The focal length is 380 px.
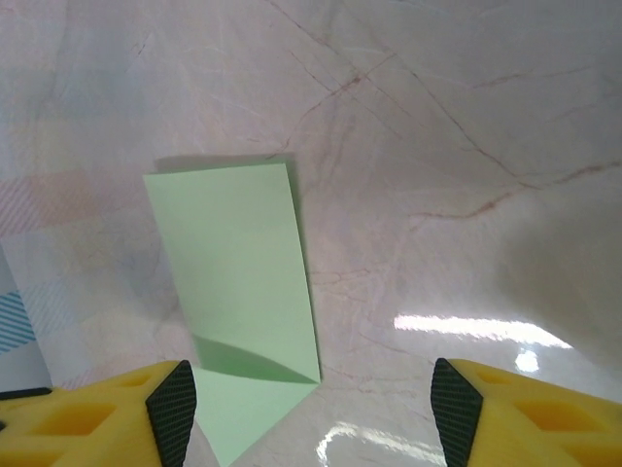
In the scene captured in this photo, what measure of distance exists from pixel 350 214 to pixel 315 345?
0.209 feet

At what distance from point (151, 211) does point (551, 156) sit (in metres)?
0.202

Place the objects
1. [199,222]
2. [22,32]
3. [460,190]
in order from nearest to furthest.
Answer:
[460,190]
[199,222]
[22,32]

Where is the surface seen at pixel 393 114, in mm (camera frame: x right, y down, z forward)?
(26, -36, 112)

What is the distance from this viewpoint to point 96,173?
0.260 m

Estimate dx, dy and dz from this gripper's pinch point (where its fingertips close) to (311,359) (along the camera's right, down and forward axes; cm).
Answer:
(0.1, 1.9, 7.4)

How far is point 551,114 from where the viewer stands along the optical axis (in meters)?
0.088

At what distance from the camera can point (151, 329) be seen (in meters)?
0.274

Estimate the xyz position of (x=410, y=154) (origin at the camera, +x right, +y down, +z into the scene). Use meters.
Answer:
(0.031, -0.024, 0.112)

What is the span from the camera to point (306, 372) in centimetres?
17.2

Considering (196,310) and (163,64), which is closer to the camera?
(163,64)

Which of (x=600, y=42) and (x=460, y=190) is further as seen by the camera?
(x=460, y=190)

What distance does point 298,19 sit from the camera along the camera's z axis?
4.88 inches

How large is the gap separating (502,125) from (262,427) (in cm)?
19.2

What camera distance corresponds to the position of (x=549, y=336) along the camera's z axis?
0.101 metres

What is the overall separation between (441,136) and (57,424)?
0.356ft

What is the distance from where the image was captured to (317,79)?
126 mm

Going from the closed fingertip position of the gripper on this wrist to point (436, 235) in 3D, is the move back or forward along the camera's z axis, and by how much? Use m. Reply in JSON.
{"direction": "forward", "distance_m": 0.021}

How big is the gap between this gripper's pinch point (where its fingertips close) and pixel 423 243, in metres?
0.053

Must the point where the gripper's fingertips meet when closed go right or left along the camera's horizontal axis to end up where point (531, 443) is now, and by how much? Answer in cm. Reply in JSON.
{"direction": "right", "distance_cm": 3.2}

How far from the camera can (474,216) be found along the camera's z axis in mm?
105

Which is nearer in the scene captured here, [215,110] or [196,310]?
[215,110]

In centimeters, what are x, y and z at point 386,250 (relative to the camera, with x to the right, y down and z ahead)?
(2.6, 0.5, 12.7)

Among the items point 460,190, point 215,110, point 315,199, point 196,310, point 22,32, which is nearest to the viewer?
point 460,190

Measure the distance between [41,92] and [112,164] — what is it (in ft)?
0.357

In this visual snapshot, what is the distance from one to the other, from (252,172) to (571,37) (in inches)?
4.42

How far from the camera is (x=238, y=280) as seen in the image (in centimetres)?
18.6
